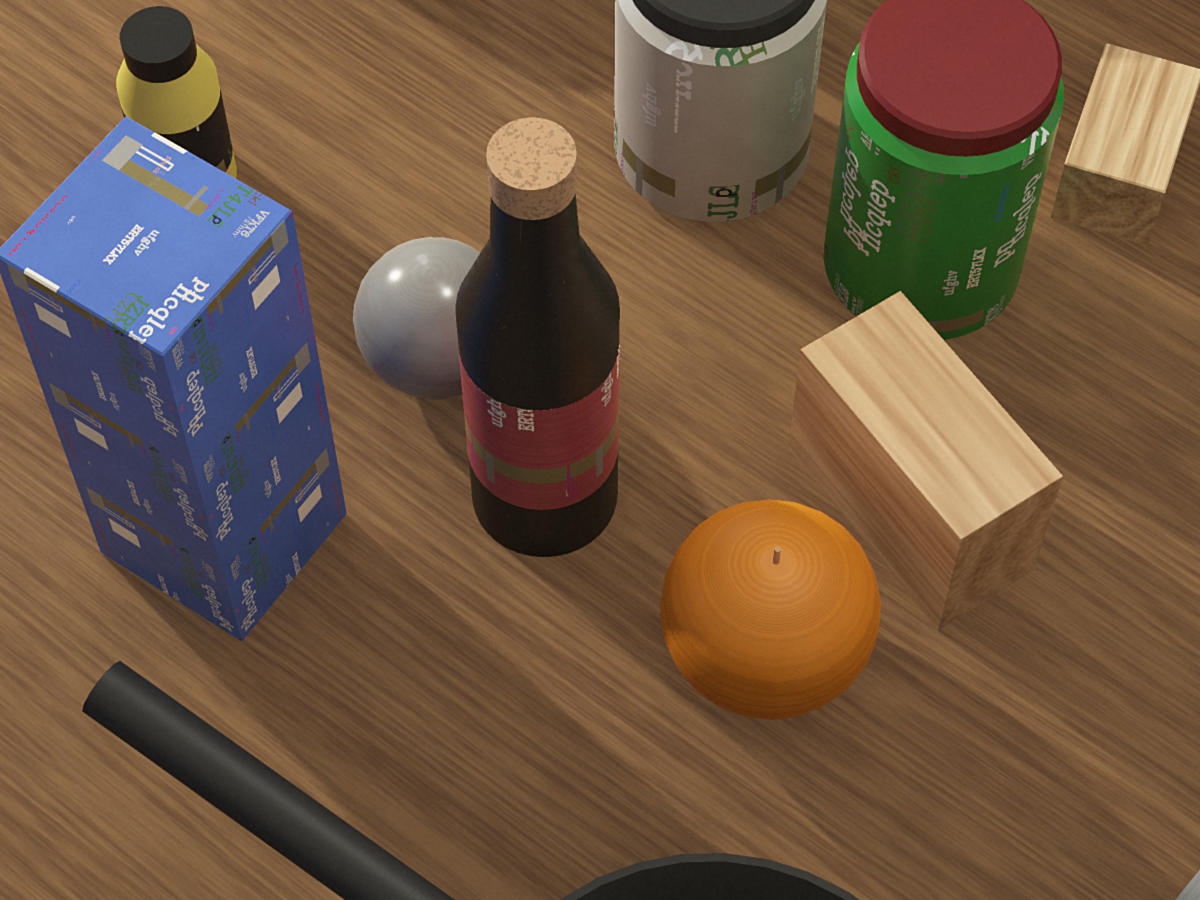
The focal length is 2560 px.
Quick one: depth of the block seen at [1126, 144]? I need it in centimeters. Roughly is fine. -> About 109 centimeters
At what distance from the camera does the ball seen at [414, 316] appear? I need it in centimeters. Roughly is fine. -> About 102 centimeters
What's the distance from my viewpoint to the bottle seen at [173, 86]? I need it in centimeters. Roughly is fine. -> About 106 centimeters
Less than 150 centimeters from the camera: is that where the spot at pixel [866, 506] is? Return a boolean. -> True
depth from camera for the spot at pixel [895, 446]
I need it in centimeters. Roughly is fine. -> About 97 centimeters
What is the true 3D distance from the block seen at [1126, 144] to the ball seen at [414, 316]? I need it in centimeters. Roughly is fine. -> About 32 centimeters
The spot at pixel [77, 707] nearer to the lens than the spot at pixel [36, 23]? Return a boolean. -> True
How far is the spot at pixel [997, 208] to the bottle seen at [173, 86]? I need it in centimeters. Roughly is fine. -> About 34 centimeters
